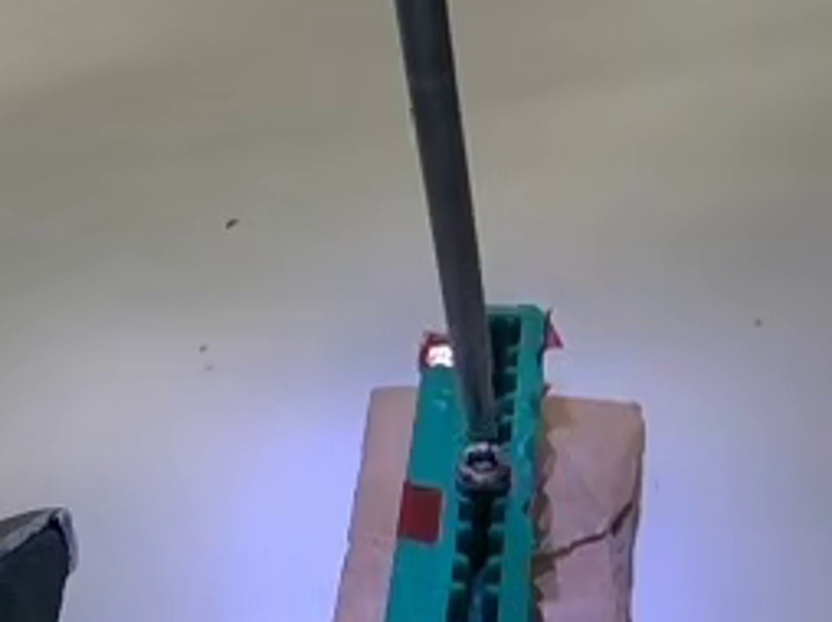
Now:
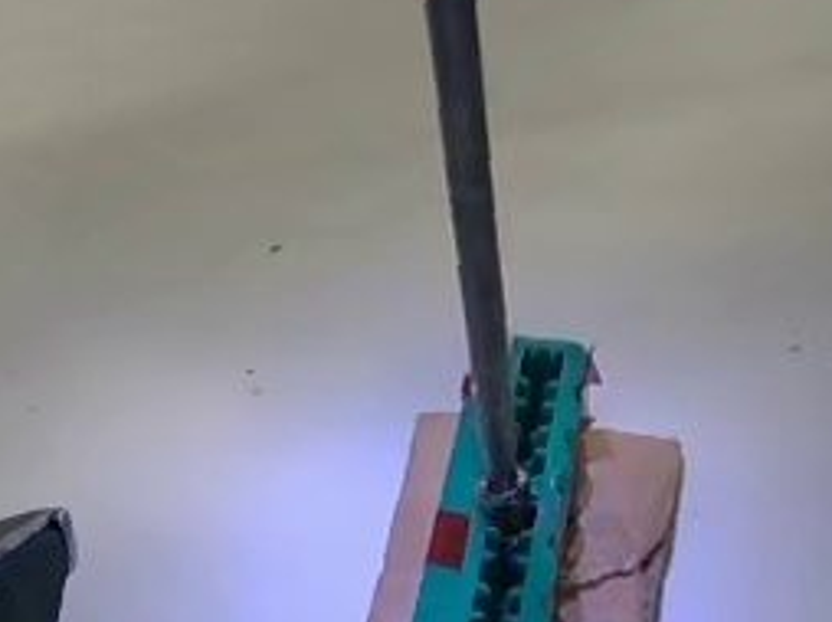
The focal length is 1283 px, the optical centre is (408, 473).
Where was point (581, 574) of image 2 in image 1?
[552, 542]
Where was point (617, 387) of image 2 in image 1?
[579, 353]
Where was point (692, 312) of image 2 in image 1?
[668, 282]
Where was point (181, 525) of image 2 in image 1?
[141, 504]
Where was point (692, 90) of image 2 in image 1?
[665, 58]
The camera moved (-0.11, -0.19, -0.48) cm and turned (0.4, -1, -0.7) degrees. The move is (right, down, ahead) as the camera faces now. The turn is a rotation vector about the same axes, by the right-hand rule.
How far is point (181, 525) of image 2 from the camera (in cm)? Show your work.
In image 1: (141, 504)
Lens distortion: small
Corrected for the turn = (141, 504) rotated by (-0.4, 1, 0.7) degrees = (164, 510)
Disparity in x = 164 - 181 = -17 px
Pixels from centre = 164 - 408 = -244 px
Depth = (focal length * move right - pixels from centre * move ahead) / disparity = (1283 * (-0.11) - (-244) * (-0.48)) / (-17) = (-141.13 - 117.12) / (-17) = -258.25 / (-17) = 15.2 cm
